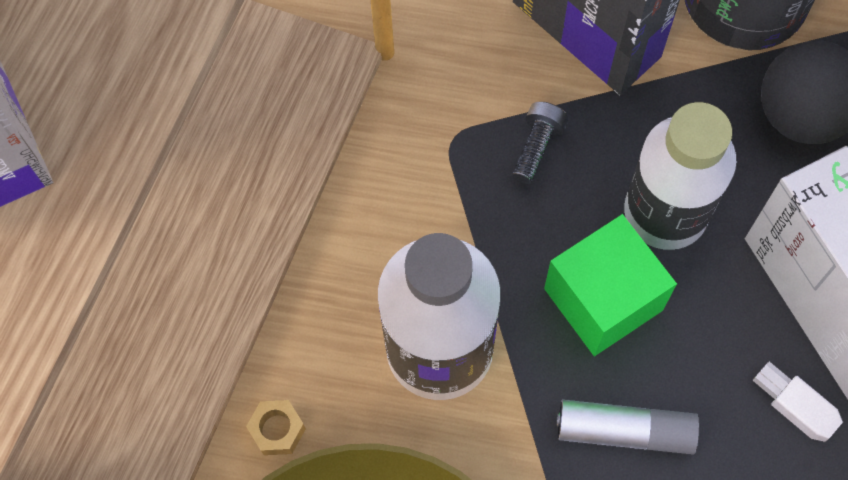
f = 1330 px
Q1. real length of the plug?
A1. 4.7 cm

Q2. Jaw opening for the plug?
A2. 2.0 cm

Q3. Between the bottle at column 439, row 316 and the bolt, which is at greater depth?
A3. The bolt

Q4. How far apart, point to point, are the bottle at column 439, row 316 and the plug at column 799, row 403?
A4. 21.1 cm

